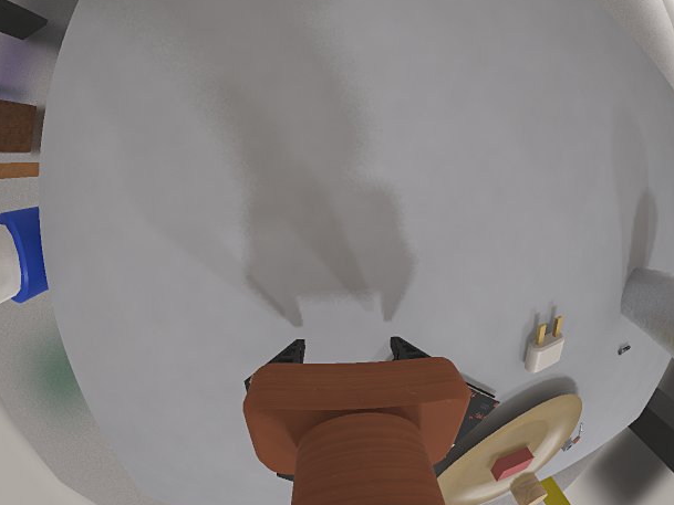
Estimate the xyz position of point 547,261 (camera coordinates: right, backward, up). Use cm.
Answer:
(16.6, -17.3, -0.8)

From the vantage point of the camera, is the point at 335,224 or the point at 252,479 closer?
the point at 335,224

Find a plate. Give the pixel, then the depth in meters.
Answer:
(525, 435), 0.225 meters

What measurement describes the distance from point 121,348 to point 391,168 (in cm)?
24.4

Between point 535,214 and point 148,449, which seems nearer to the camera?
point 535,214

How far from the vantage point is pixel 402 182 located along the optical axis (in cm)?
15.3

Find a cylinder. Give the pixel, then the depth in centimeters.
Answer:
(524, 488), 24.1 centimeters

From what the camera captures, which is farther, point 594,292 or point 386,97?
point 594,292

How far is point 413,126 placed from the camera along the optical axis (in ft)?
0.477

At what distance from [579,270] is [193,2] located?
0.370 m

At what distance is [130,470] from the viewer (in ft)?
0.700

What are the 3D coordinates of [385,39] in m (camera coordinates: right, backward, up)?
(0.031, -0.131, 0.130)

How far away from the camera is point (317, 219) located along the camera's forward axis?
155mm

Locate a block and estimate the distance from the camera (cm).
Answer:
[511,464], 21.6 cm

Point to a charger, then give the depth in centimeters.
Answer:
(545, 348), 17.4 centimeters

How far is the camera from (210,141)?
13.9cm

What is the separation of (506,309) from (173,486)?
0.432 meters

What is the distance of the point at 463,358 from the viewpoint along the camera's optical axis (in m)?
0.186

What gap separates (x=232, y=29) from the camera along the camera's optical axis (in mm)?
122

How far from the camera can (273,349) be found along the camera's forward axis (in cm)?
17.3

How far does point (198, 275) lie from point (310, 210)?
0.268 feet
